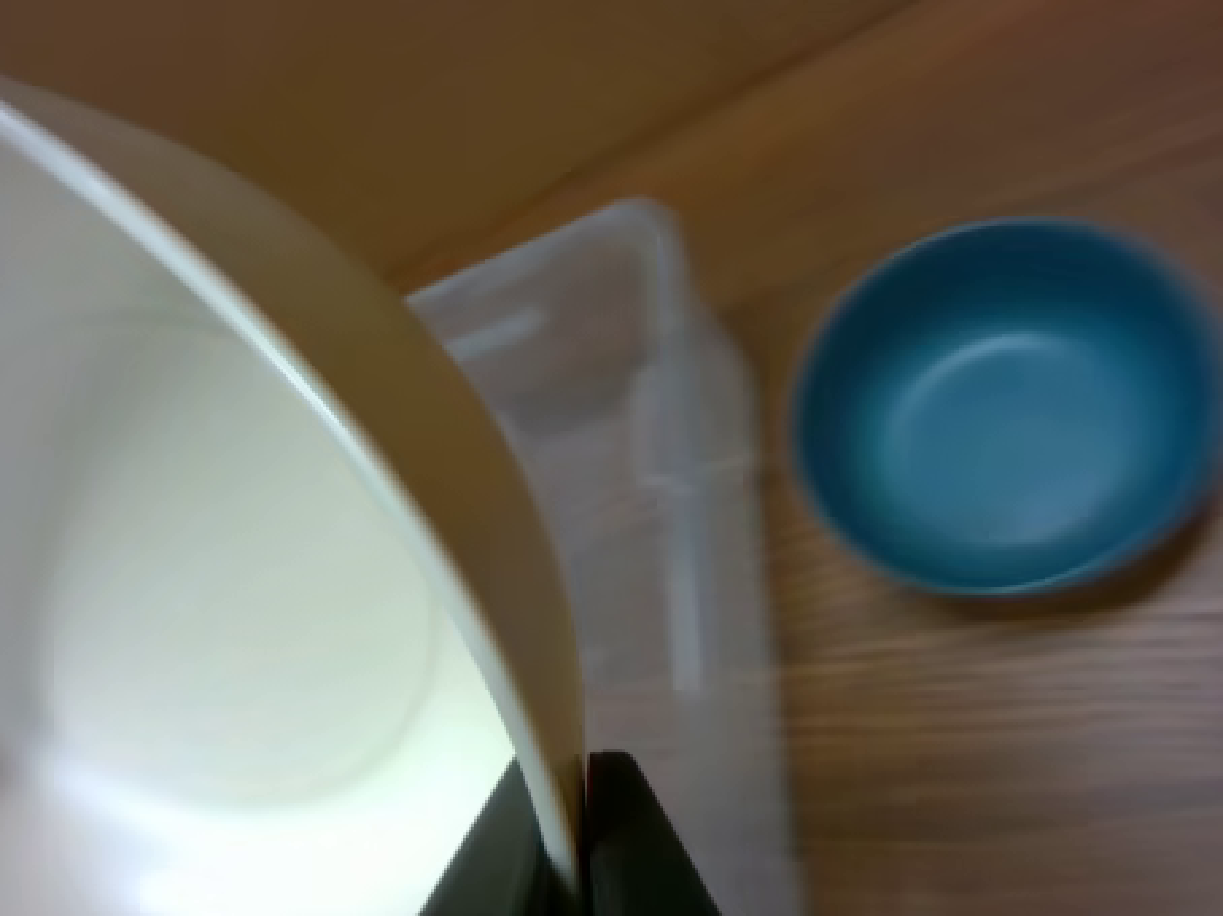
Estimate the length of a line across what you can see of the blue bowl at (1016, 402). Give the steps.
True size ≈ 16.5 cm
Edge pixels: (1012, 219), (1012, 594)
Apparent size = 594 − 219 = 375 px
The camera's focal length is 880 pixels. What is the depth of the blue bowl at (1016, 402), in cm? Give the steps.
Depth = focal length × true size ÷ apparent size = 880 × 16.5 ÷ 375 = 38.7 cm
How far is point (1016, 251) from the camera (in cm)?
39.2
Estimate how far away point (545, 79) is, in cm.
56.9
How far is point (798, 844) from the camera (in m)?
0.411
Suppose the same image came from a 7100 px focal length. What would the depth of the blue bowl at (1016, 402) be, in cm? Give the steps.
Depth = focal length × true size ÷ apparent size = 7100 × 16.5 ÷ 375 = 312.4 cm
